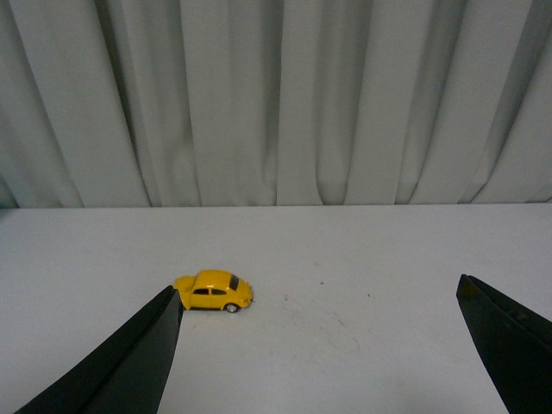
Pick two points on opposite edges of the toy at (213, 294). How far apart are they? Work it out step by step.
Physical size ≈ 4.7 cm
Edges: (212, 309), (215, 270)
Size in the image = √((215 - 212)² + (309 - 270)²) = 39 px
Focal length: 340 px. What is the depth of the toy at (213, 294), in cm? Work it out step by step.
Depth = focal length × physical size / size in the image = 340 × 4.7 / 39 = 41.0 cm
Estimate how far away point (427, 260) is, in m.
0.528
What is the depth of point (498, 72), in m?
0.498
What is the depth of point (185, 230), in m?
0.603
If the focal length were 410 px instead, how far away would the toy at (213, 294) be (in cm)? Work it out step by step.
Depth = focal length × physical size / size in the image = 410 × 4.7 / 39 = 49.4 cm
